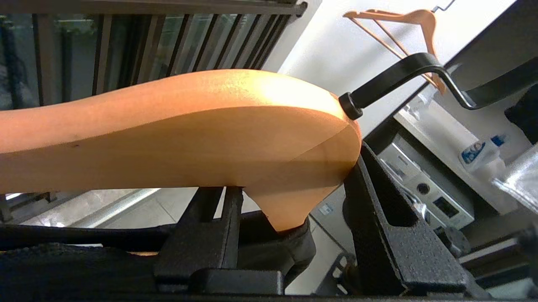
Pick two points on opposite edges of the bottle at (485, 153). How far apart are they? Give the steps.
Physical span ≈ 11.1 cm
Opposite edges: (479, 140), (490, 161)
Span in the image = √((490 - 479)² + (161 - 140)²) = 24 px
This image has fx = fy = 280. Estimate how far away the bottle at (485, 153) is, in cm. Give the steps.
Depth = focal length × physical span / span in the image = 280 × 11.1 / 24 = 129.5 cm
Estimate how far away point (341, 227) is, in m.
1.727
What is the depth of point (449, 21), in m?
1.026
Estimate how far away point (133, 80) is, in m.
0.850
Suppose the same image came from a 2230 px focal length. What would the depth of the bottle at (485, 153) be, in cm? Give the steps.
Depth = focal length × physical span / span in the image = 2230 × 11.1 / 24 = 1031.4 cm
